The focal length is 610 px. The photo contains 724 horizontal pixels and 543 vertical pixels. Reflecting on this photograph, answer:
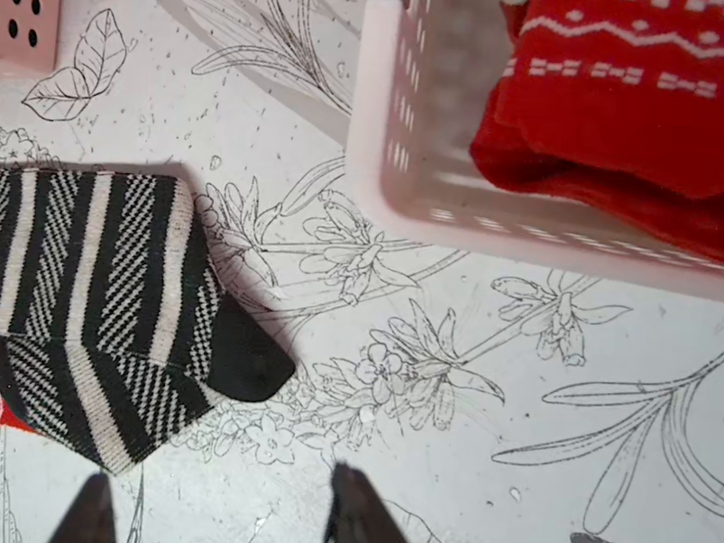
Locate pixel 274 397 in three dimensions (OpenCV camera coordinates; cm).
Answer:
(-4.1, 5.1, 27.9)

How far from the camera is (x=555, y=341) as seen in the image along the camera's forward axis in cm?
26.5

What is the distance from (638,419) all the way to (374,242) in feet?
0.365

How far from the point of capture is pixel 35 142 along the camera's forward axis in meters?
0.281

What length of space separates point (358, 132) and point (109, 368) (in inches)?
6.39

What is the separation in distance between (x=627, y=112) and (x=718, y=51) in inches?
0.99

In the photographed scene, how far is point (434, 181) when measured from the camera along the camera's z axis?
0.845ft

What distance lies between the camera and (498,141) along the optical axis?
8.32 inches

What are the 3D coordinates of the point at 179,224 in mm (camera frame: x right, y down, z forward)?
(-81, -19, 260)

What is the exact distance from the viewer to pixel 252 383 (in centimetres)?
26.0

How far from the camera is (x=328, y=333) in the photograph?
0.274m

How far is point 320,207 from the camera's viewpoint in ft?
0.884

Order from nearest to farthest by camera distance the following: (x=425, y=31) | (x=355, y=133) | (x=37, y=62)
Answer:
(x=355, y=133) → (x=425, y=31) → (x=37, y=62)

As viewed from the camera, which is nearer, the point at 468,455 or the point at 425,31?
the point at 425,31

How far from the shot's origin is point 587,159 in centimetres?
19.8

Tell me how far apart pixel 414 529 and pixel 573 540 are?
0.058 metres

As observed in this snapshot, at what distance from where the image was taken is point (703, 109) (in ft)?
0.612

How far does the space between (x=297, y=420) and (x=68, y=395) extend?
10.3 centimetres

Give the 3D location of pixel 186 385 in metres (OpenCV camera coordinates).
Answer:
(-0.079, 0.047, 0.270)

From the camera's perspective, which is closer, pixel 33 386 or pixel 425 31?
pixel 425 31

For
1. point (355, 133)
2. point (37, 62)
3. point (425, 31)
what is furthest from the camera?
point (37, 62)

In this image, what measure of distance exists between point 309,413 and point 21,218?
16.4 centimetres

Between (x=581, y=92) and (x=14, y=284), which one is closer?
(x=581, y=92)
